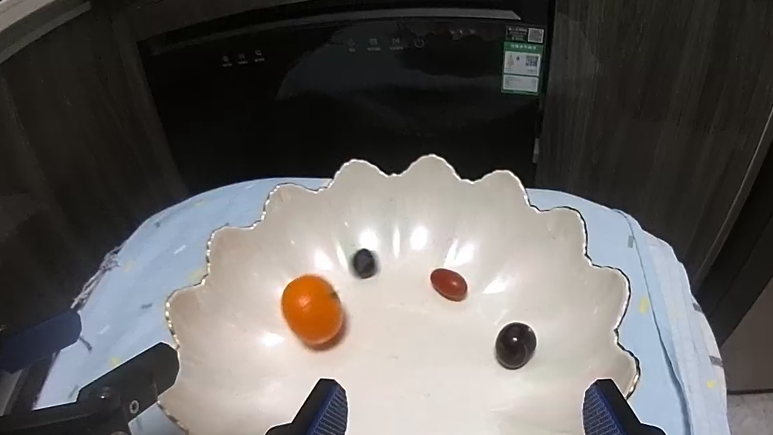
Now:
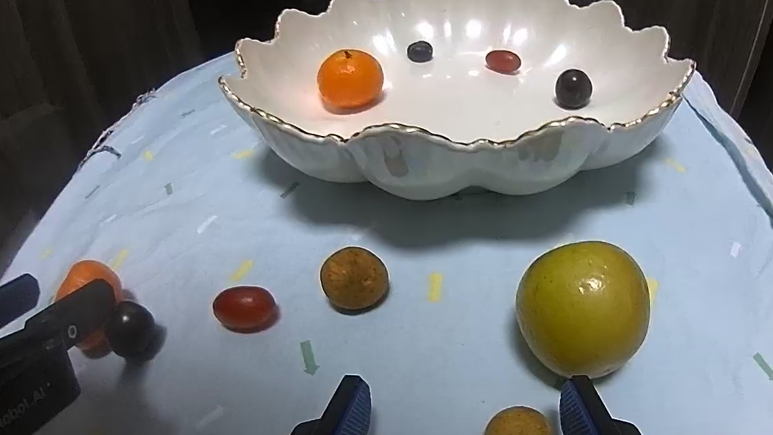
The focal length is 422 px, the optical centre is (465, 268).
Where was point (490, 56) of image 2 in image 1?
[435, 275]
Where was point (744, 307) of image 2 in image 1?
out of view
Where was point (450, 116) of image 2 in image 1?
[383, 381]
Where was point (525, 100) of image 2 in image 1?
[464, 353]
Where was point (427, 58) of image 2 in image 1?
[370, 268]
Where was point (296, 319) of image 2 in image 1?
out of view
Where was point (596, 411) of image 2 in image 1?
on the gripper
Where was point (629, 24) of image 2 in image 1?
[615, 145]
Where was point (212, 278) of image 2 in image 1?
out of view
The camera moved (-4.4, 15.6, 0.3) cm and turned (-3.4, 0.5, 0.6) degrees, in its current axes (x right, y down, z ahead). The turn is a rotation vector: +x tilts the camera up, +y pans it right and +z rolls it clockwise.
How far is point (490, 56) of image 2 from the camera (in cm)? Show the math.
In image 1: (435, 275)
Lens distortion: too large to triangulate
Depth by eye ~ 30.0 cm
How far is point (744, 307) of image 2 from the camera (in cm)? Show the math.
In image 1: out of view, so can't triangulate
Depth by eye ~ 16.6 cm
